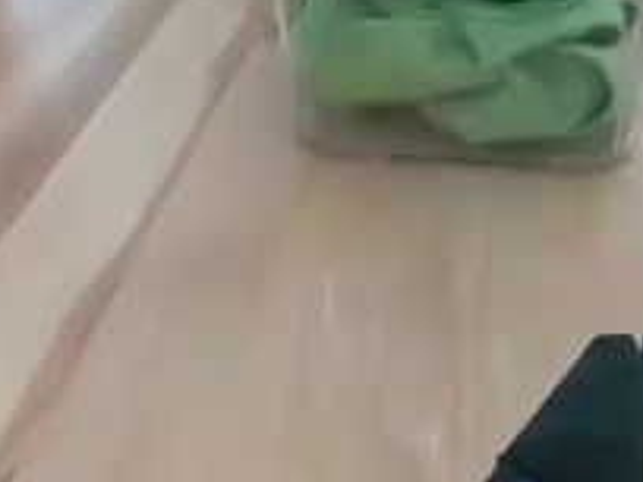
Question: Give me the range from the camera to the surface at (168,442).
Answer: about 0.308 metres

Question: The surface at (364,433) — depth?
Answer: about 0.308 metres

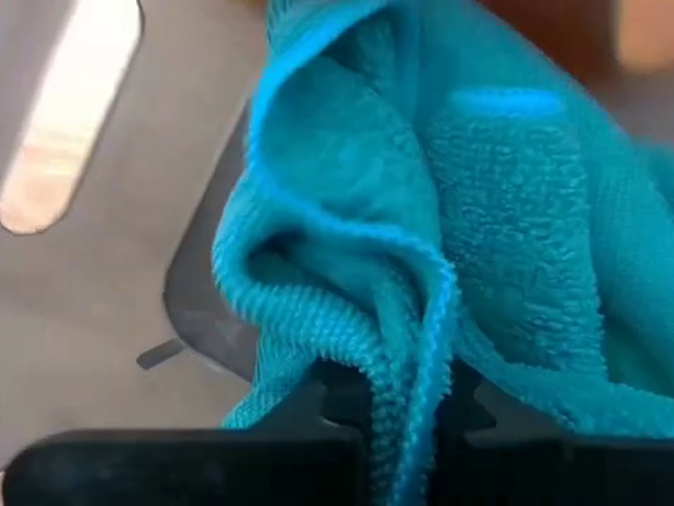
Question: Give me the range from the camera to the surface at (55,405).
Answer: about 0.176 metres

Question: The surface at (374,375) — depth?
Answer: about 0.075 metres

